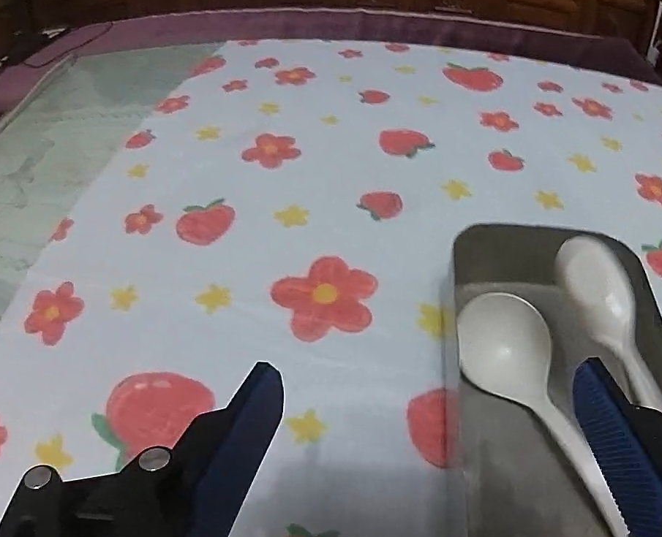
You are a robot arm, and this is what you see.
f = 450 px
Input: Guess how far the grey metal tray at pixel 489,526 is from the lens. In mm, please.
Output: 188 mm
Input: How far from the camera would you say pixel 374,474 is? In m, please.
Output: 0.217 m
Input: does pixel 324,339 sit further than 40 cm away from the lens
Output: no
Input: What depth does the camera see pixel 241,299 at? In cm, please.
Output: 30.1 cm
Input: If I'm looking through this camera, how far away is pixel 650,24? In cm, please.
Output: 89.3 cm
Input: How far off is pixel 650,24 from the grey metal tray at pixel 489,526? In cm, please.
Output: 135.1 cm
